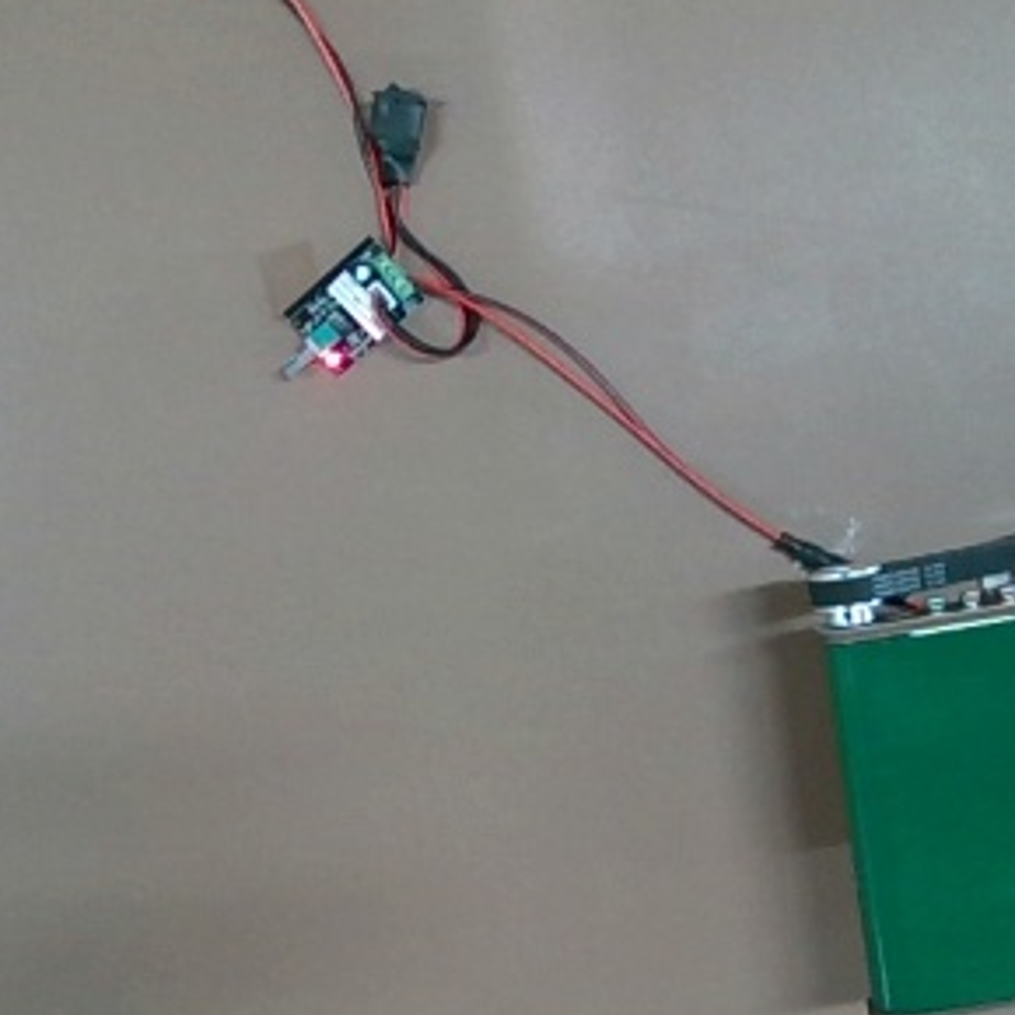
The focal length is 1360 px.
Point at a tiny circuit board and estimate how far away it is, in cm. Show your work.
Location: (362, 292)
Edge pixels: (284, 370), (399, 267)
Apparent span = √((399 - 284)² + (370 - 267)²) = 154 px
Physical span ≈ 6.4 cm
Distance from the camera = focal length · physical span / apparent span = 1360 · 6.4 / 154 = 56.5 cm
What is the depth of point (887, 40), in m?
0.561
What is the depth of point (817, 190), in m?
0.567
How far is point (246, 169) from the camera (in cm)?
56.5
